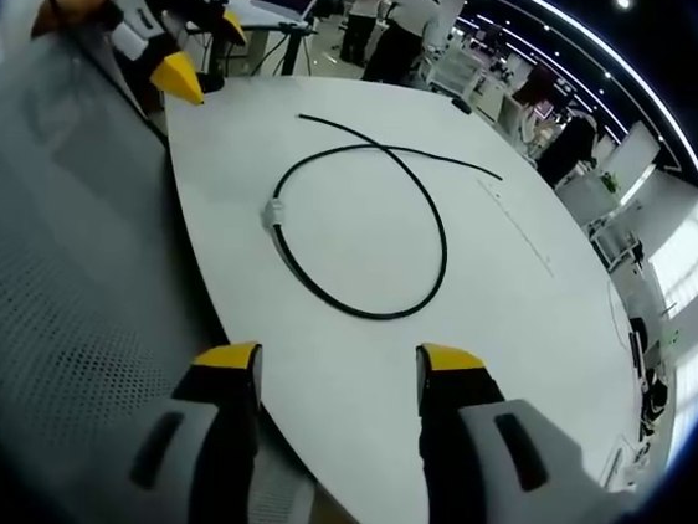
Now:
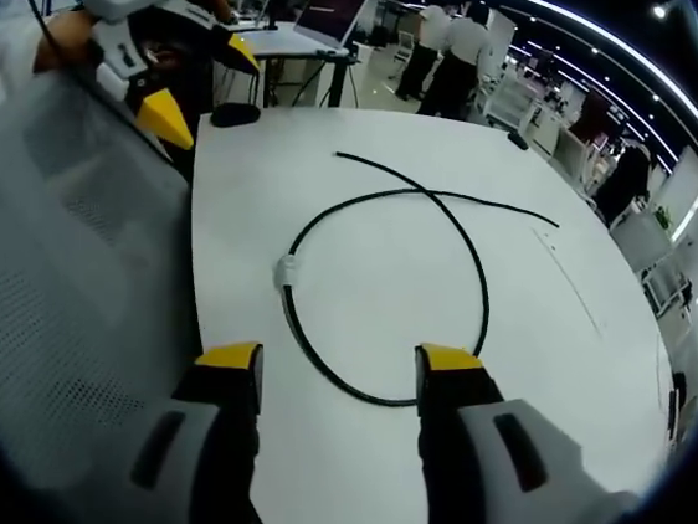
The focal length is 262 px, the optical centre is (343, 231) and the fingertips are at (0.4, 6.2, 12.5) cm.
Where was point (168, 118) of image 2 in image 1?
[185, 77]
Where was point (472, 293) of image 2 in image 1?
[430, 236]
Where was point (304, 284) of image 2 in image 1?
[290, 223]
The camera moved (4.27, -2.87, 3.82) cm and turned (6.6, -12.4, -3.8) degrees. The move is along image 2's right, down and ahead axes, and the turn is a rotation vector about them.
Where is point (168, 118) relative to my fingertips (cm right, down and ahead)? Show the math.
Same point in image 1: (185, 77)
Lens distortion: noticeable, but triangulation still works here
With the camera's turn undone = (185, 77) rotated by (-6.6, 12.4, 3.8) degrees = (268, 120)
Parallax in x = 268 - 168 = 100 px
Pixels from centre = 268 - 343 = -75 px
Depth = (focal length * move right - pixels from centre * move ahead) / parallax = (262 * 4.27 - (-75) * 3.82) / 100 = (1118.74 - (-286.5)) / 100 = 1405.24 / 100 = 14.1 cm
Right of the camera: about -12.3 cm
Down from the camera: about -7.9 cm
From the fingertips = (right, down, depth) - fingertips = (-12.3, -7.9, 14.1) - (0.4, 6.2, 12.5) = (-12.7, -14.1, 1.6) cm
Would the fingertips close on that exact spot? no
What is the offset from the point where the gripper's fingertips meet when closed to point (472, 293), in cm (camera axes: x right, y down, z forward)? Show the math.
Same point in image 1: (430, 236)
Lens distortion: too large to triangulate
Depth: about 29.5 cm
Right of the camera: about 16.3 cm
Down from the camera: about 7.9 cm
From the fingertips = (right, down, depth) - fingertips = (16.3, 7.9, 29.5) - (0.4, 6.2, 12.5) = (15.9, 1.7, 17.0) cm
Would the fingertips close on that exact spot? no
